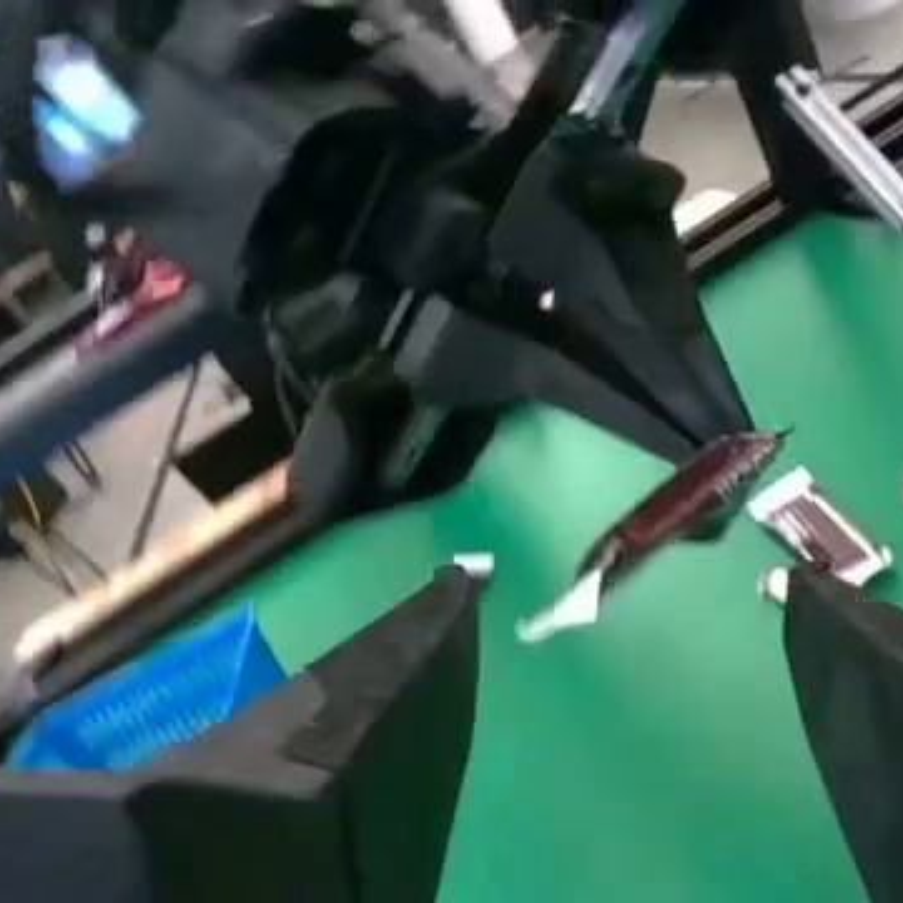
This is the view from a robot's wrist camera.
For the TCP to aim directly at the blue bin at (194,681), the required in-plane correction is 0.213 meters left and 0.210 meters down.
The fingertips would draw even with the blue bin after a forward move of 0.279 meters.
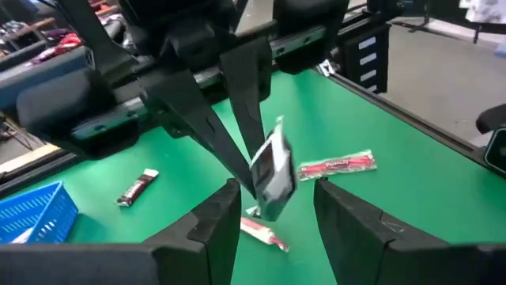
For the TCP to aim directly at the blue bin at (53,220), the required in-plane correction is 0.275 meters left and 0.150 meters down.
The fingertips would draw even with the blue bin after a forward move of 0.181 meters.
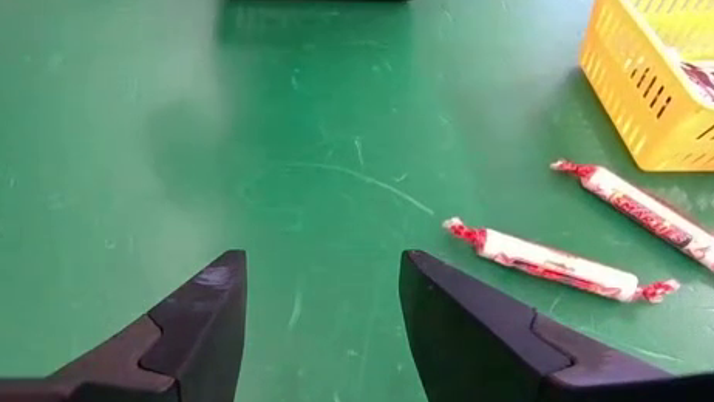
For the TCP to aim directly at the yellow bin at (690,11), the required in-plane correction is 0.219 meters right and 0.054 meters up.
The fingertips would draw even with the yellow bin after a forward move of 0.209 meters.
